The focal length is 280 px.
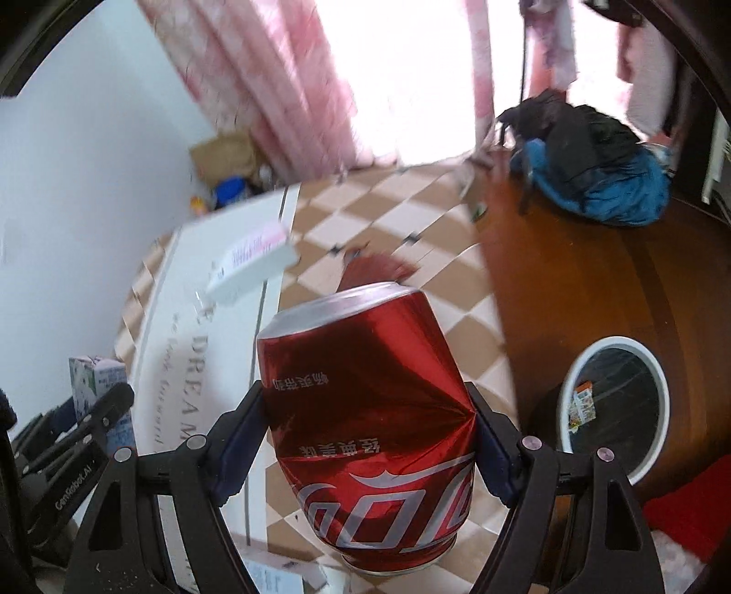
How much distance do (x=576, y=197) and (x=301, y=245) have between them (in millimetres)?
781

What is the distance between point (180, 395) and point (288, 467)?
25.6 cm

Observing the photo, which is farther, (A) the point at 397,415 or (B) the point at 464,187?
(B) the point at 464,187

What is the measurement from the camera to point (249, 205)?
0.376 meters

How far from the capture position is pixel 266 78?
51.4 centimetres

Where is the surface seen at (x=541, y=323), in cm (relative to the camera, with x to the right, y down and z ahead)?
(44.7, 3.1, 60.8)

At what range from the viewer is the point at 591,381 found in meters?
0.427

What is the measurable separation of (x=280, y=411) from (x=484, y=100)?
95.8cm

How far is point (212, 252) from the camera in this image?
35.2cm

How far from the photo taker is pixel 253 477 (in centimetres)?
20.9

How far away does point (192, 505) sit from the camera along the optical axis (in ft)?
0.154

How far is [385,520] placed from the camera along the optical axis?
7.4 centimetres

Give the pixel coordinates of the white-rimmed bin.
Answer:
[611,411]

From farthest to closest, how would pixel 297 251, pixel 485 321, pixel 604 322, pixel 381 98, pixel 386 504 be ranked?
pixel 381 98 → pixel 604 322 → pixel 297 251 → pixel 485 321 → pixel 386 504

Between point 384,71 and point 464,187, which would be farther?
point 384,71

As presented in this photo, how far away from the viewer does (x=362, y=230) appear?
0.295 meters

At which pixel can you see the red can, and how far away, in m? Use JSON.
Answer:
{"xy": [366, 411], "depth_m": 0.087}

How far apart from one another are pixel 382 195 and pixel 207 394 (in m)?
0.297

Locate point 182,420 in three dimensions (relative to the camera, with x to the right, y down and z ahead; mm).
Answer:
(-201, 122, 251)
